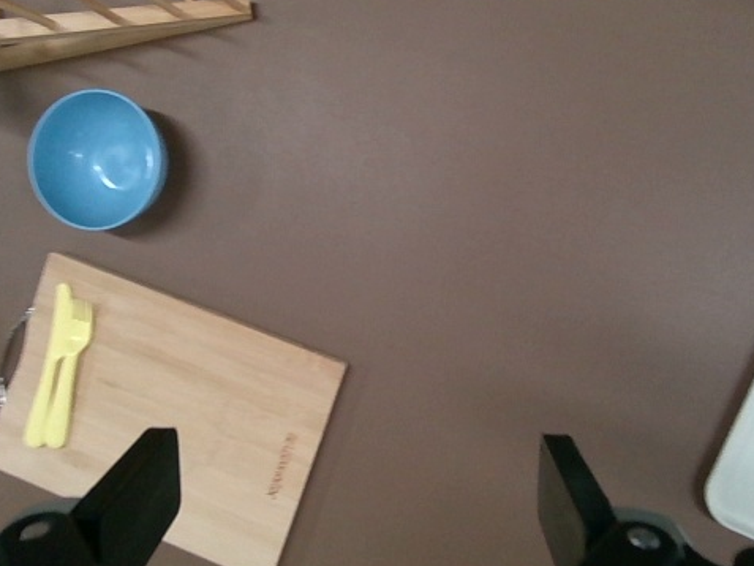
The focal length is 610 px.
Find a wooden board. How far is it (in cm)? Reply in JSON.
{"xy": [247, 396], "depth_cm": 61.2}
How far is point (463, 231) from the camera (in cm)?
60.1
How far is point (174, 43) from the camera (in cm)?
63.0
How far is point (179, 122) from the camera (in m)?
0.630
